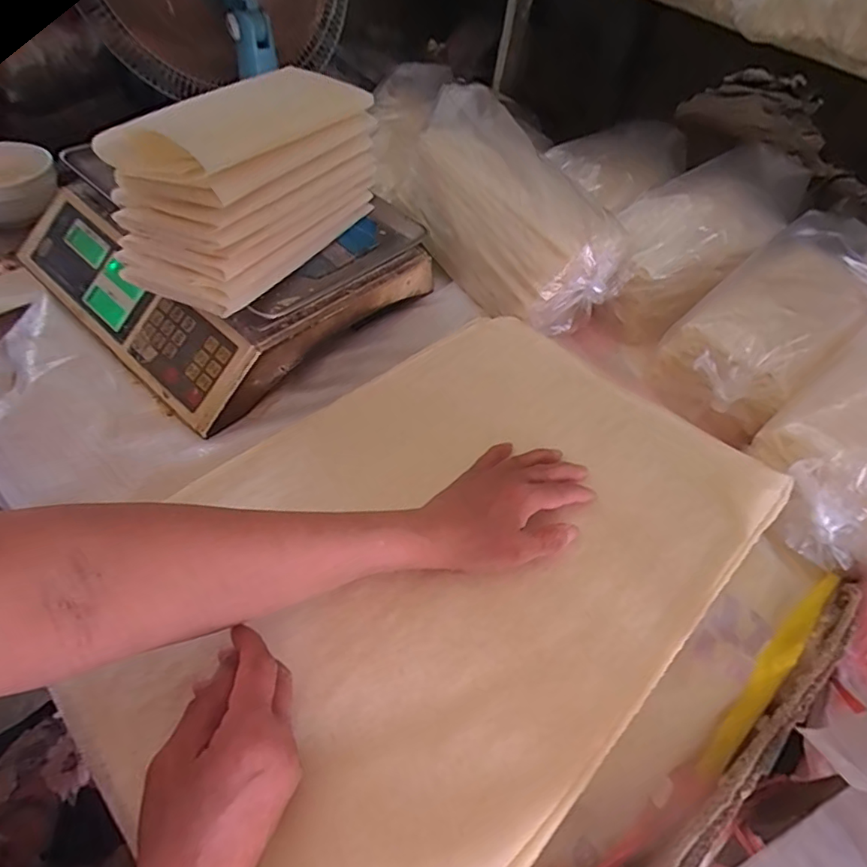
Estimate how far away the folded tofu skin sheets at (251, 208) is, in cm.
49.7
